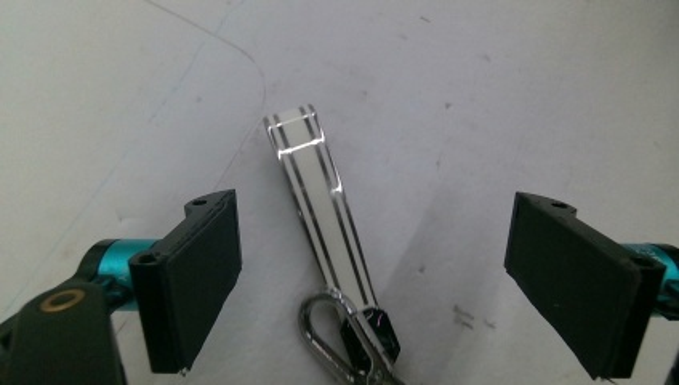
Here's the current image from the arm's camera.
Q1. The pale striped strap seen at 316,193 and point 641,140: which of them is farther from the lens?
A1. point 641,140

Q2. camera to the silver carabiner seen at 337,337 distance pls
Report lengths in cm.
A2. 11.5 cm

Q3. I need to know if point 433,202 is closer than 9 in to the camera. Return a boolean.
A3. true

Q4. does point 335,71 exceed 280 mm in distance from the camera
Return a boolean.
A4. false

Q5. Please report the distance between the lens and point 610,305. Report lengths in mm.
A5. 63 mm

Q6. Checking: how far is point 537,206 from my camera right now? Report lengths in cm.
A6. 8.6 cm

